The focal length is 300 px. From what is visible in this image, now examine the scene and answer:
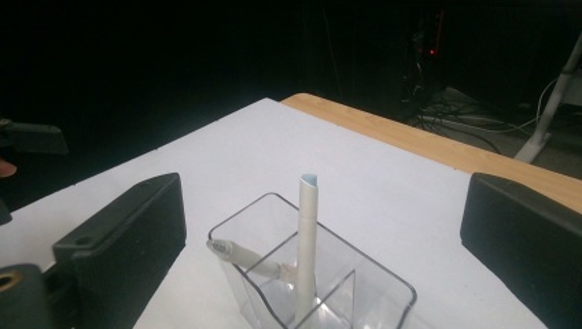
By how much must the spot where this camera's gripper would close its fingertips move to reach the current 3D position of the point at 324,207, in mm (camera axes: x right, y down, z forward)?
(32, 46, 251)

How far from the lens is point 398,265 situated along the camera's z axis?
0.289 meters

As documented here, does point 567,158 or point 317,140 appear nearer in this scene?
point 317,140

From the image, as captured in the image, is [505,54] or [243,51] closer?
[243,51]

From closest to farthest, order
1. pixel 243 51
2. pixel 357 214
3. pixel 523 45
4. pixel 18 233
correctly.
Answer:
pixel 357 214 → pixel 18 233 → pixel 243 51 → pixel 523 45

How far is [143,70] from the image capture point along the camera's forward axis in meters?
0.777

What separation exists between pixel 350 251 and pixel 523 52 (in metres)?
1.731

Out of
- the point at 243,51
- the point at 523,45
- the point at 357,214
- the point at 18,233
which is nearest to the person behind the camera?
the point at 357,214

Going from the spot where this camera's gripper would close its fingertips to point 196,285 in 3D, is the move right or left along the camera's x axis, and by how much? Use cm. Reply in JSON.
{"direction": "left", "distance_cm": 10.1}

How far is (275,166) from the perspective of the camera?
1.450 ft

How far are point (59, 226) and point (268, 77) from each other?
0.931m

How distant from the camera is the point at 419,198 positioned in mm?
360

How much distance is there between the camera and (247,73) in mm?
1083

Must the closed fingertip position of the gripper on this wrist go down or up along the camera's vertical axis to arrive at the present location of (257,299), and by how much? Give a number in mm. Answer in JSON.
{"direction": "down", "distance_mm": 76}

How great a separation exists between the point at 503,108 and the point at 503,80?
150 mm

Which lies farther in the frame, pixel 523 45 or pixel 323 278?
pixel 523 45

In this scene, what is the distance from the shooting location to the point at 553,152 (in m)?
1.478

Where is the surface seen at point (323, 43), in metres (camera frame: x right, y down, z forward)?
(0.157, -0.593, 1.455)

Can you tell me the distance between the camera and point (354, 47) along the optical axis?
157.8 cm

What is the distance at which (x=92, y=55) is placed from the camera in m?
0.679

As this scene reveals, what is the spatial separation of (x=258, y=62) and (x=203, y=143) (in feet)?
2.285

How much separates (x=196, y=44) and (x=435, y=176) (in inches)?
30.91

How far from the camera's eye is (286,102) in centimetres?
66.6

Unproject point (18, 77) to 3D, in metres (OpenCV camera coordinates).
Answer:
(-0.540, -0.173, 0.588)

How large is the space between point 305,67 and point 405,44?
22.36 inches

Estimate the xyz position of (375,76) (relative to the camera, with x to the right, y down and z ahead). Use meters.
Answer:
(0.460, -0.481, 1.623)

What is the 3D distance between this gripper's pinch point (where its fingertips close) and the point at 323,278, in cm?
15.6
